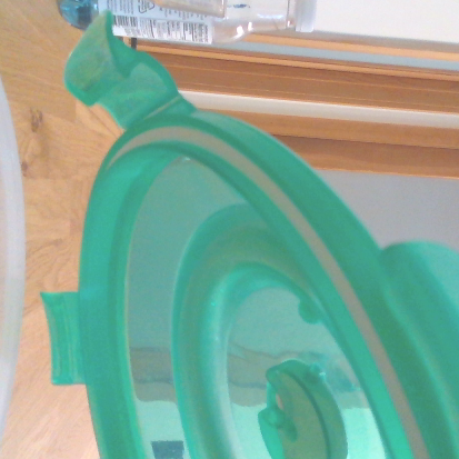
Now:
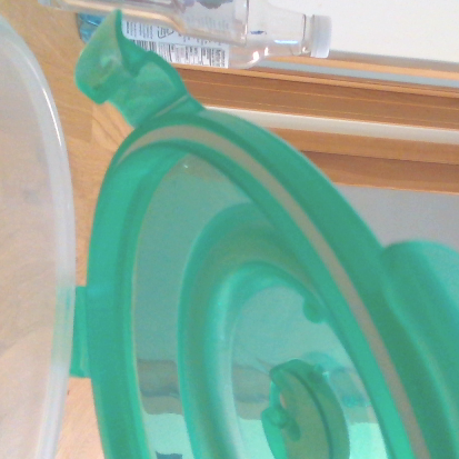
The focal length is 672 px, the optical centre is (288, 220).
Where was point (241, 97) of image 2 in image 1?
[240, 83]
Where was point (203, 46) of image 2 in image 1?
[186, 20]
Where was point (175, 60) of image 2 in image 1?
[157, 36]
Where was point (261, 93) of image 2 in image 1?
[260, 79]
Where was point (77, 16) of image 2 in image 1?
out of view
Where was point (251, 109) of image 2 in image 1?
[250, 95]
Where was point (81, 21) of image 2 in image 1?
out of view
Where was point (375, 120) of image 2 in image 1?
[375, 105]
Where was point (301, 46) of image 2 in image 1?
[286, 20]
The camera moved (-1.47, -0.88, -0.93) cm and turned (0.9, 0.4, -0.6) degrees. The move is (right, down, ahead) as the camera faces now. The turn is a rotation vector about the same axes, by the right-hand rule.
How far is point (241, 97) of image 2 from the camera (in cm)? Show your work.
In image 1: (240, 83)
Lens distortion: small
Without the rotation = (240, 83) rotated by (-0.9, -0.4, 0.6) degrees = (237, 93)
Parallax in x = 237 - 241 = -4 px, too small to triangulate
Estimated depth ≈ 224.5 cm
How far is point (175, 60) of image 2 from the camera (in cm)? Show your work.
In image 1: (157, 36)
Lens distortion: small
Without the rotation = (157, 36) rotated by (-0.9, -0.4, 0.6) degrees = (155, 46)
Parallax in x = 155 - 175 = -20 px
Pixels from centre = 155 - 288 = -133 px
Depth = (focal length × move right - pixels from centre × move ahead) / parallax = (672 × (-1.47) - (-133) × (-0.93)) / (-20) = (-987.84 - 123.69) / (-20) = -1111.53 / (-20) = 55.6 cm
